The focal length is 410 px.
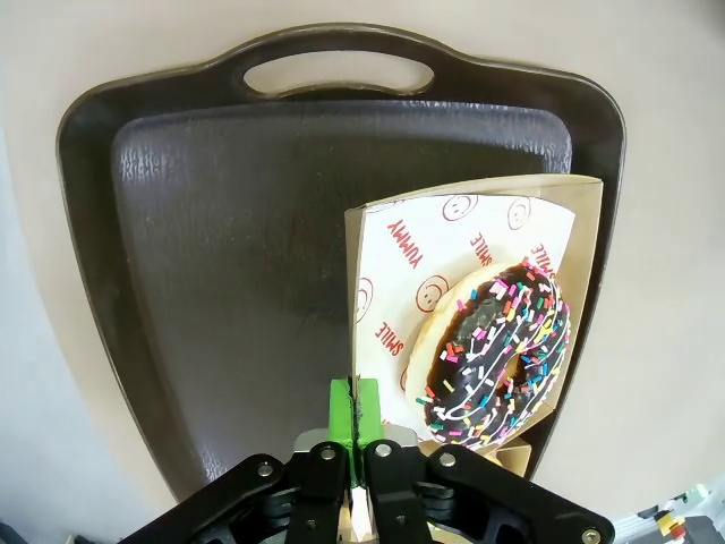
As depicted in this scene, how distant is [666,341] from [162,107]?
15.02 inches

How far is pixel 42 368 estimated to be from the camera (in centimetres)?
128.1

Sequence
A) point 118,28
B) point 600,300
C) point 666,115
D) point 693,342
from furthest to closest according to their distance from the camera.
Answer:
point 693,342 → point 600,300 → point 666,115 → point 118,28

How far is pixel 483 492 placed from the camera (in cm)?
8.2

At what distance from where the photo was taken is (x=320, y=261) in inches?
8.61

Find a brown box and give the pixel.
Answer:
(586, 238)

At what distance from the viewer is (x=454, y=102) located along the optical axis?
7.33 inches

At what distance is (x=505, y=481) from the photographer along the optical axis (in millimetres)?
84

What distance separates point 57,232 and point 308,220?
0.163m

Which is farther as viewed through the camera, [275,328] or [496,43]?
[275,328]

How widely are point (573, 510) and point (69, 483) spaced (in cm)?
249.3

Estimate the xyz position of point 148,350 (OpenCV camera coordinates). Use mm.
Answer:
(-137, 48, 238)

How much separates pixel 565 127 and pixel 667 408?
29.9 centimetres

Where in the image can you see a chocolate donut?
(499, 357)

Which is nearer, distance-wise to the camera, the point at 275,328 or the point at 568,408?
the point at 275,328

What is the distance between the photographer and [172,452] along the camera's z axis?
0.270m

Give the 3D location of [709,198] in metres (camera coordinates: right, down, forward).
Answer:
(0.248, -0.056, 0.213)

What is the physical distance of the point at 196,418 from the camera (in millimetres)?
266

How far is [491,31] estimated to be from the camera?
0.173 metres
